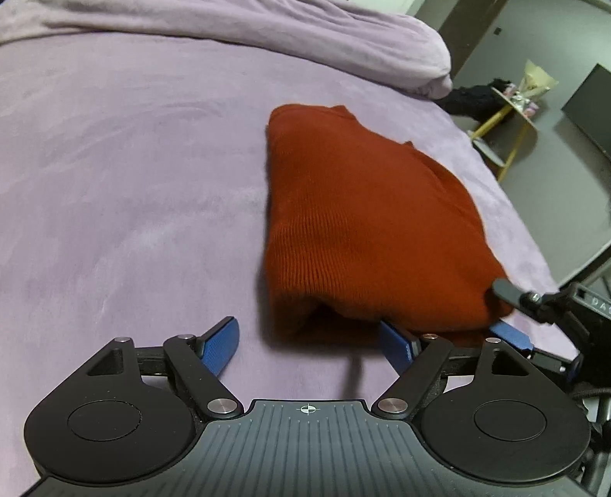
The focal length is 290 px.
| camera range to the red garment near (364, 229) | 16 centimeters |
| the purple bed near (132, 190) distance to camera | 19 centimeters |
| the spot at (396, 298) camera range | 14 centimeters |
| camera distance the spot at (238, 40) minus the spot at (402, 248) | 30 centimeters |
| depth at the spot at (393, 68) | 60 centimeters |
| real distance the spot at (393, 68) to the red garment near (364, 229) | 64 centimeters |
